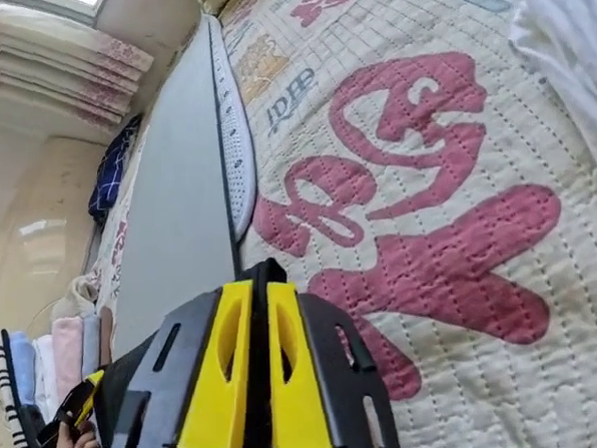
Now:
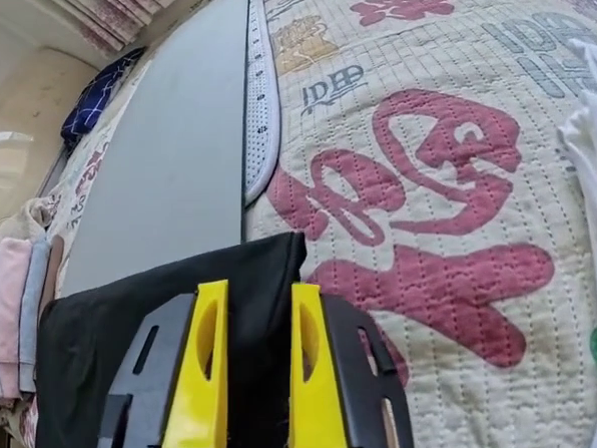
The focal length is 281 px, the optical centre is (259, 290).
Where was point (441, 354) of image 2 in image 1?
[451, 345]
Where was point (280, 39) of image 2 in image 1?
[241, 69]
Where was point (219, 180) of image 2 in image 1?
[212, 223]
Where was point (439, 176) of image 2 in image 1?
[404, 148]
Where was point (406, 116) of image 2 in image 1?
[358, 100]
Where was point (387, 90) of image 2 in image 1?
[335, 81]
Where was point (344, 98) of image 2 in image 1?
[300, 106]
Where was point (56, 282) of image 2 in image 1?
[110, 349]
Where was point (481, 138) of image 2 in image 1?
[437, 90]
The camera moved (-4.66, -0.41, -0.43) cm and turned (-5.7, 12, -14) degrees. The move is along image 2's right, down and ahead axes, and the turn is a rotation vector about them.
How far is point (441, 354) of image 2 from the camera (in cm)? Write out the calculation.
Same point in image 1: (451, 345)
Lens distortion: too large to triangulate
Depth by eye ~ 14.2 cm
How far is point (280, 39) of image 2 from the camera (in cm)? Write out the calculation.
Same point in image 1: (241, 69)
Lens distortion: too large to triangulate
Depth by eye ~ 34.0 cm
